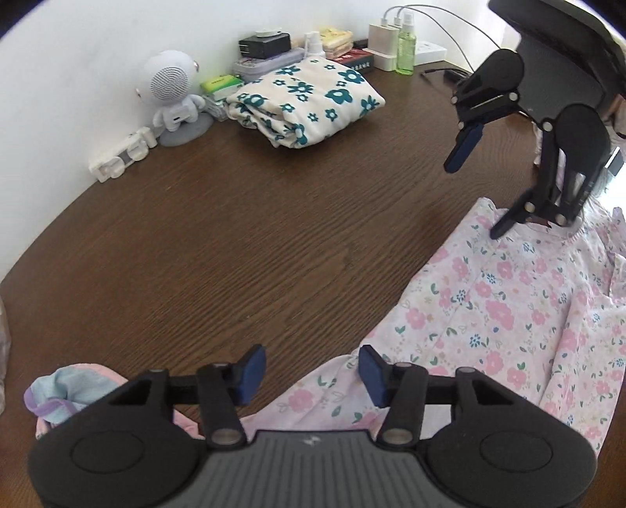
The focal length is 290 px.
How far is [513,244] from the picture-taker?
213 mm

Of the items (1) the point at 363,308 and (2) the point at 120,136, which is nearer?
(1) the point at 363,308

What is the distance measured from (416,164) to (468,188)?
0.201 feet

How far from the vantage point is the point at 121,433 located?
0.052 meters

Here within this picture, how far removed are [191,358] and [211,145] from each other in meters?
0.258

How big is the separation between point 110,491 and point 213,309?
19.0cm

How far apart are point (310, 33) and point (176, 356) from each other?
1.421 ft

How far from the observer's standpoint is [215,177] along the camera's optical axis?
28.9cm

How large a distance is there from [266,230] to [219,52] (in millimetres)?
317

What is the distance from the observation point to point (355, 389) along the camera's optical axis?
14.3 centimetres

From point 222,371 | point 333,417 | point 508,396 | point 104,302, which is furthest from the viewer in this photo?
point 104,302

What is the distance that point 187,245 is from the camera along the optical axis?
0.250 m

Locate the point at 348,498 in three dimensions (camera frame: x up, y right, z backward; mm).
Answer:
(-40, 6, -42)

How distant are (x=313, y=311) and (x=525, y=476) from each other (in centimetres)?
18.3

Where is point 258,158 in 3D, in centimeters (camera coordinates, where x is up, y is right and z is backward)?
(13.8, -6.0, -29.8)

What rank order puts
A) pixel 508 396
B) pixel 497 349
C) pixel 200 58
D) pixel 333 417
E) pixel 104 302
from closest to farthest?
pixel 508 396 → pixel 333 417 → pixel 497 349 → pixel 104 302 → pixel 200 58

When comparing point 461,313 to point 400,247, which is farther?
point 400,247

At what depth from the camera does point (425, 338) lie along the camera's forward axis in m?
0.181

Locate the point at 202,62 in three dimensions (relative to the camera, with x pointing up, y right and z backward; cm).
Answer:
(32.0, -16.1, -31.0)

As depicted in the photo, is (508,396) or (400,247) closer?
(508,396)

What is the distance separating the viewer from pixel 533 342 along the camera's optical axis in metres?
0.178

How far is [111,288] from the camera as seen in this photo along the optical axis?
234 millimetres

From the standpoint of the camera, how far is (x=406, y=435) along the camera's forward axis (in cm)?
6.0
